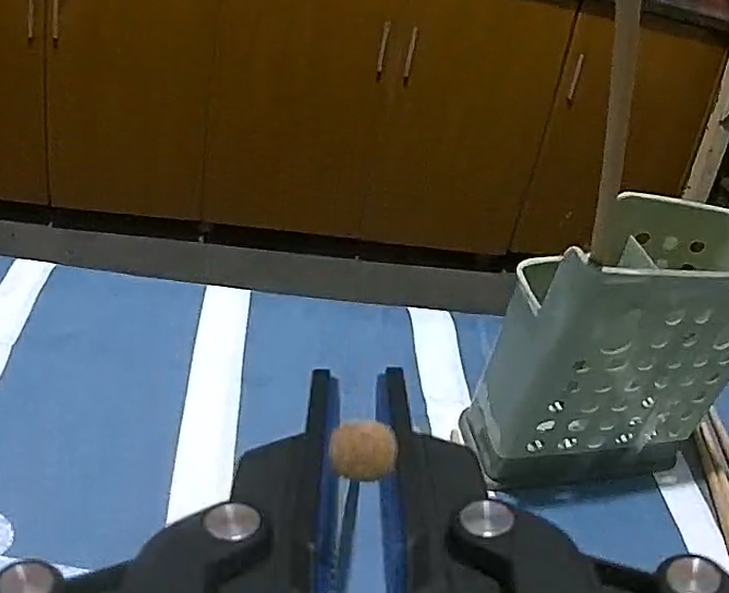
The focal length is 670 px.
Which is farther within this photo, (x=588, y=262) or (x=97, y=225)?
(x=97, y=225)

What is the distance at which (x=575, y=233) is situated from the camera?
1675 mm

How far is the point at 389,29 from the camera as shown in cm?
131.7

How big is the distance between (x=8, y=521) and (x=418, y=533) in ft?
0.83

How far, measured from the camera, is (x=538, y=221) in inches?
64.73

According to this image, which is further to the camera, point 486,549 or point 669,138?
point 669,138

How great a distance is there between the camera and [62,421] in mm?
313

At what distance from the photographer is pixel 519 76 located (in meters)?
1.40

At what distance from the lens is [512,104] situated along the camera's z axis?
143.7 cm

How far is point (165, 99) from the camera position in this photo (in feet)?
4.50

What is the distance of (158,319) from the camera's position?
1.281 ft

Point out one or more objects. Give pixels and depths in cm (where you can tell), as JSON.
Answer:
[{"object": "wooden chopstick", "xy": [360, 452]}, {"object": "green perforated holder", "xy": [633, 378], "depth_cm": 30.0}]

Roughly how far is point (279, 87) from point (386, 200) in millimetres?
373

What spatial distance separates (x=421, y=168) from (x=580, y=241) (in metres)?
0.49

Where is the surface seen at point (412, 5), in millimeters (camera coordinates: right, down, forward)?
(101, -598, 1290)

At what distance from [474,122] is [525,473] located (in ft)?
4.05

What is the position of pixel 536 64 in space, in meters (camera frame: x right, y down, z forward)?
(0.384, -0.506, 1.383)

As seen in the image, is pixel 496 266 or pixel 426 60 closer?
pixel 426 60
